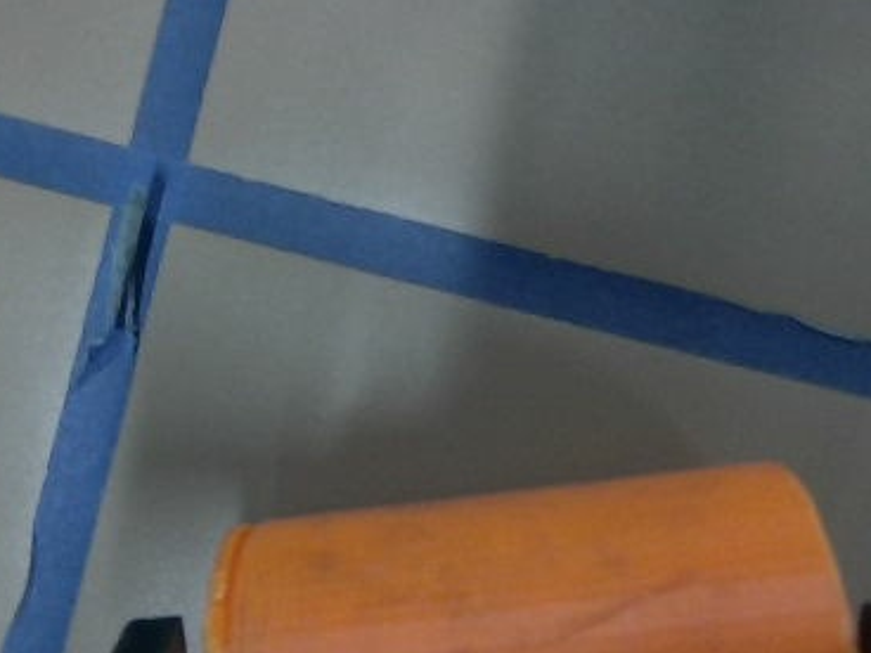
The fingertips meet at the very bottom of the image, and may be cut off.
How far left or right, up or down, and forward or back must the fingertips move to reach the orange cylinder @ (531, 604) (m)? Just the number. Count right and up and forward as positive.
+0.00, +0.01, -0.02
